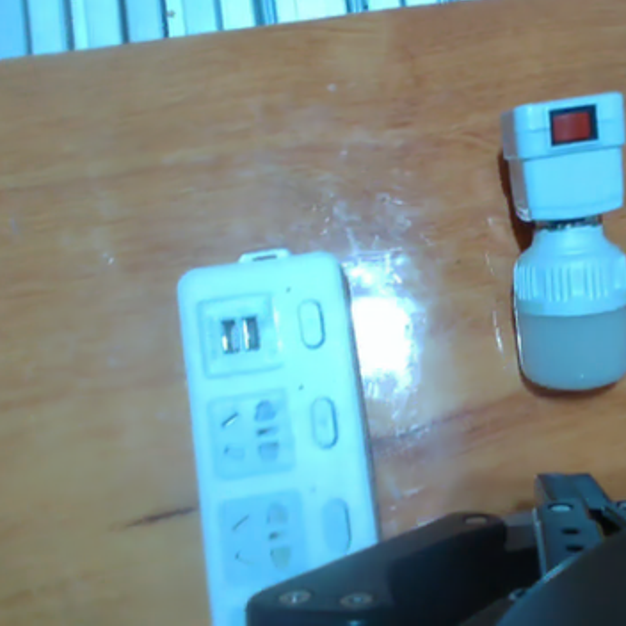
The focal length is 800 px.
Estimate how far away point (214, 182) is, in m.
0.382
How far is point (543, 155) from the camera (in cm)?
31.3
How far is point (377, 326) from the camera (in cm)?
37.5
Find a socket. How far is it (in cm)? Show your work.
Position in the image: (253, 441)
Edge pixels: (212, 440), (290, 429)
Size in pixels = sqrt((290 - 212)^2 + (440 - 429)^2) = 79 px
True size: about 3.2 cm
Depth = focal length * true size / size in pixels = 800 * 3.2 / 79 = 32.4 cm
